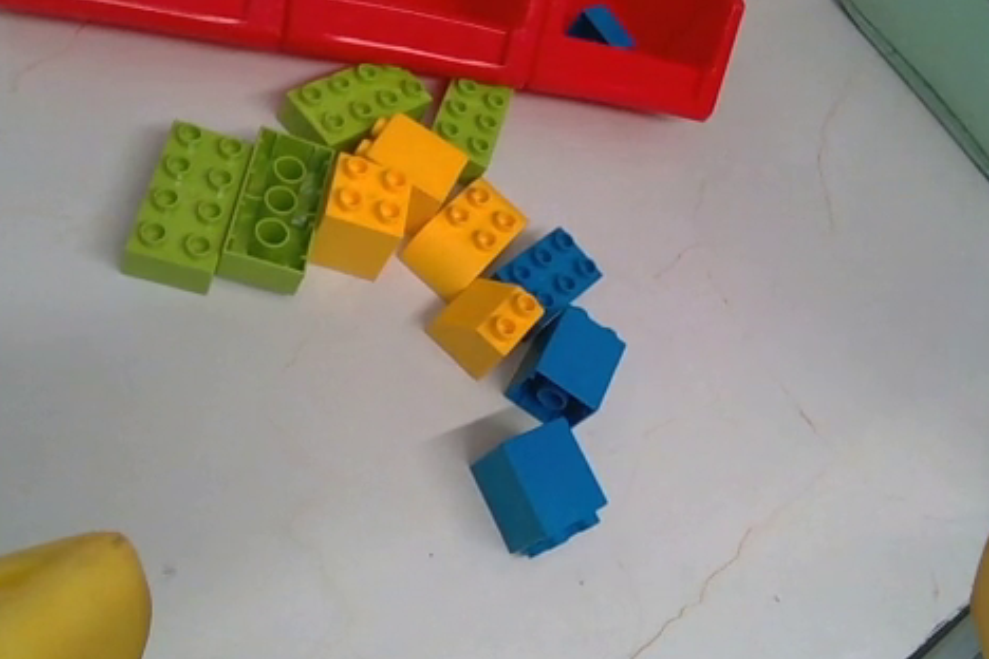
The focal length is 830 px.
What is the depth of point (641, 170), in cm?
46.8
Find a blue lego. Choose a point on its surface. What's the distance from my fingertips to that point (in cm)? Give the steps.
Where the fingertips would meet: pixel (558, 574), depth: about 9.4 cm
Blue lego: pixel (539, 486), depth: about 31.1 cm
Ahead = object depth - fingertip depth = 31.1 - 9.4 = 21.7 cm
Right of the fingertips: about -0.3 cm
Down from the fingertips: about 4.8 cm
Straight-line distance = sqrt(ahead^2 + right^2 + down^2) = sqrt(21.7^2 + (-0.3)^2 + 4.8^2) = 22.2 cm
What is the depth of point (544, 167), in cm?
43.3
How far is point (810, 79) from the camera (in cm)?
60.4
